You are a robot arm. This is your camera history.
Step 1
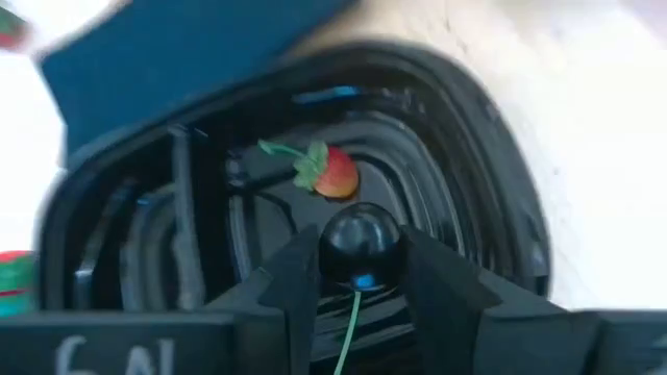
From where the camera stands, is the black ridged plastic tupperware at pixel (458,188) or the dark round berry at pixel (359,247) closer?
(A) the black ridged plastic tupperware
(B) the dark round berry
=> B
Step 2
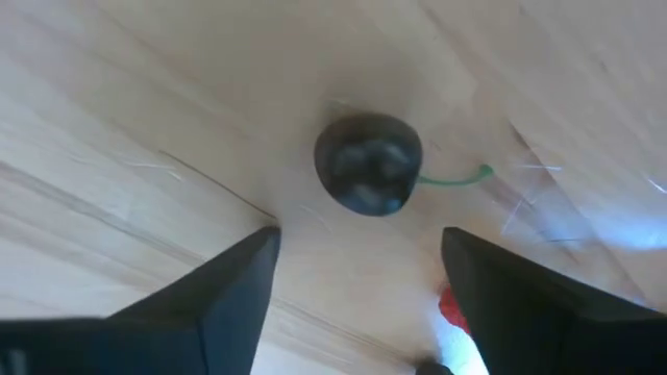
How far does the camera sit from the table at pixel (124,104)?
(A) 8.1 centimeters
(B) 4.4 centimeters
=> A
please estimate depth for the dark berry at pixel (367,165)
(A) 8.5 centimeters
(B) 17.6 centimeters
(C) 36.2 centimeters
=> A
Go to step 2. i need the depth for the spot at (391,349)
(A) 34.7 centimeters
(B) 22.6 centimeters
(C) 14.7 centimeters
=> C
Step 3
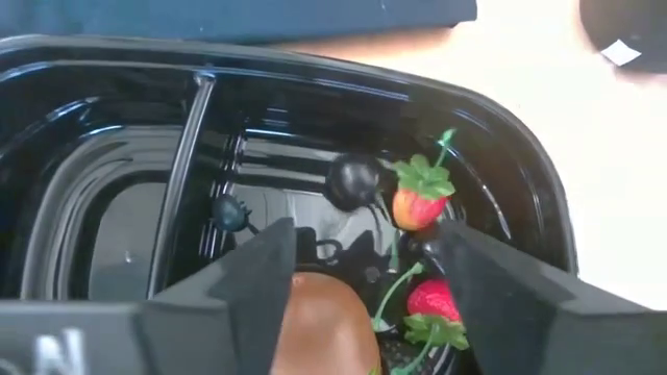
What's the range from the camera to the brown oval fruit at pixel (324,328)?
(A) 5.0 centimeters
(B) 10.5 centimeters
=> B
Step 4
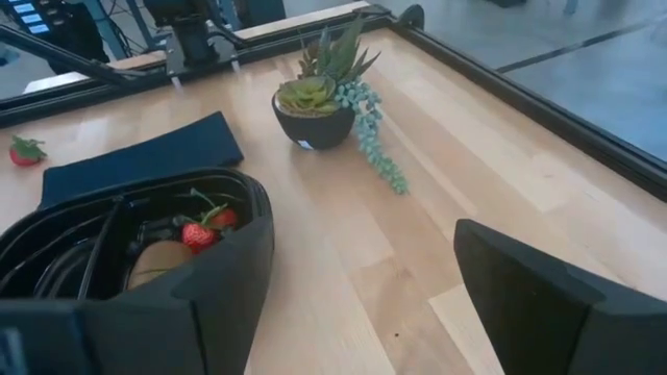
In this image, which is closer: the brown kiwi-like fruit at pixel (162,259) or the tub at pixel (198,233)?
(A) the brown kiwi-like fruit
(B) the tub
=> A
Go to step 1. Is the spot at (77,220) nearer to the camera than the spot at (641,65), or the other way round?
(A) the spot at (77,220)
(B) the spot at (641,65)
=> B
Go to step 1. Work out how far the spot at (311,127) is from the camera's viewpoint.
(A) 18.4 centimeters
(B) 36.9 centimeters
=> A
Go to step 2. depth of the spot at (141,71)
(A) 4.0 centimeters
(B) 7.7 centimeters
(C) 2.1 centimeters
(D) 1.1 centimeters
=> B
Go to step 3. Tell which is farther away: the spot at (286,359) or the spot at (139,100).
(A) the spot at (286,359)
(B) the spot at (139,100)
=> B
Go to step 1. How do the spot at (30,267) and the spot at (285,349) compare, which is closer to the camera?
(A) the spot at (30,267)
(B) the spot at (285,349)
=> B
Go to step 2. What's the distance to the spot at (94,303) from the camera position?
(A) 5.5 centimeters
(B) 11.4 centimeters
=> B
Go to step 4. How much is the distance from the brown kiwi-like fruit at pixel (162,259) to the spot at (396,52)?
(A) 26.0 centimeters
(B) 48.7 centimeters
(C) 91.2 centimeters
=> B
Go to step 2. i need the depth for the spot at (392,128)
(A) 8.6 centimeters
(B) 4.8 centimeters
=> A
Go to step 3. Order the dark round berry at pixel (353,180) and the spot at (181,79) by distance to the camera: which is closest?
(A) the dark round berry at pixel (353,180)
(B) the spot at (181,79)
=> B
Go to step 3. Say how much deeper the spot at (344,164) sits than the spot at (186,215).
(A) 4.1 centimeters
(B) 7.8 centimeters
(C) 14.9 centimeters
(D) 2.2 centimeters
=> D
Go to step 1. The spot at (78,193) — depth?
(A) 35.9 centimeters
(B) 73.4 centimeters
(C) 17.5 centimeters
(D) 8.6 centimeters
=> C
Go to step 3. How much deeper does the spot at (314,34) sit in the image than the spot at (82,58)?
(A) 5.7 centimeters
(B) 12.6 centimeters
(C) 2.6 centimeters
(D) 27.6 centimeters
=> A
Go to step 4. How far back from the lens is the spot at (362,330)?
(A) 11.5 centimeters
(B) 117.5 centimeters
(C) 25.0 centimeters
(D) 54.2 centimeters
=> C
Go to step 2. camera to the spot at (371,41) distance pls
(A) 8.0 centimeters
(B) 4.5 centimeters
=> A
